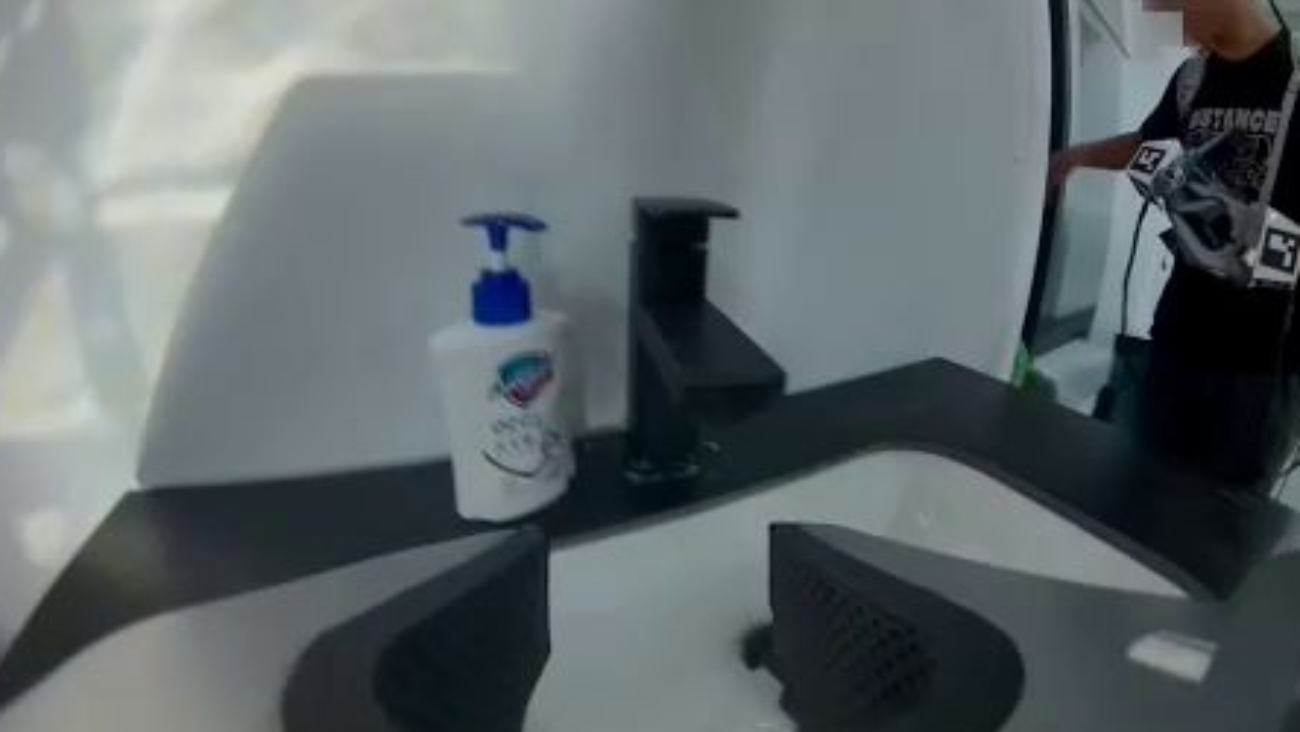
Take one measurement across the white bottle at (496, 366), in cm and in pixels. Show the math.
Physical size ≈ 6.3 cm
Endpoints: (439, 370), (561, 363)
Size in the image = sqrt((561 - 439)^2 + (370 - 363)^2) = 122 px
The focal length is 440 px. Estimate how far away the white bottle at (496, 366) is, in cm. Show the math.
Distance = focal length * physical size / size in the image = 440 * 6.3 / 122 = 22.7 cm
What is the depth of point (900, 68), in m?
0.374
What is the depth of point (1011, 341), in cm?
62.2
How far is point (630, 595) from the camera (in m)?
0.248
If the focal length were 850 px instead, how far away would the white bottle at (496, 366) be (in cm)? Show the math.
Distance = focal length * physical size / size in the image = 850 * 6.3 / 122 = 43.9 cm
